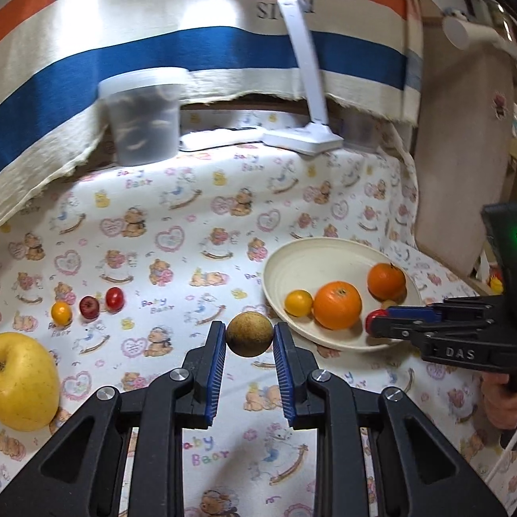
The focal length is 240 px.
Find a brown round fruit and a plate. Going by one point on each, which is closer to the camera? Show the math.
Brown round fruit: pixel (248, 333), depth ~ 11.4 cm
Plate: pixel (310, 263), depth ~ 32.7 cm
Comparison: 11.4 < 32.7
Closer: brown round fruit
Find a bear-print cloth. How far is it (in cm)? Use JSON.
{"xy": [184, 232], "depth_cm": 28.6}
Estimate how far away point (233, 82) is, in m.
0.263
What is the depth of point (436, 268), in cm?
34.6
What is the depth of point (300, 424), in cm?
6.7
